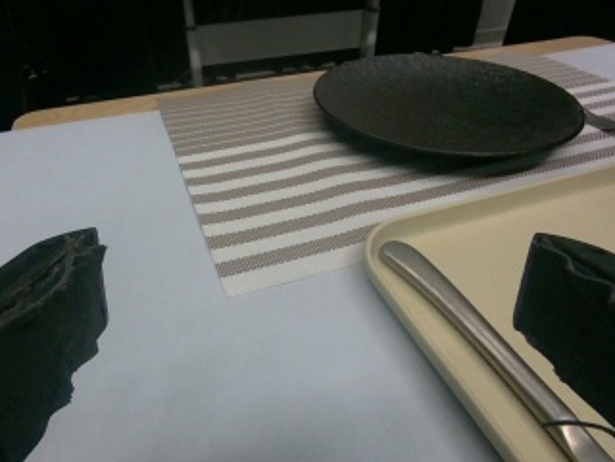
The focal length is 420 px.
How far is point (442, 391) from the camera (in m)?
0.166
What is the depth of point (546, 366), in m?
0.172
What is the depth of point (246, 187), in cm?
28.2
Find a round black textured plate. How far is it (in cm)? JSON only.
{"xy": [448, 102], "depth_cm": 36.6}
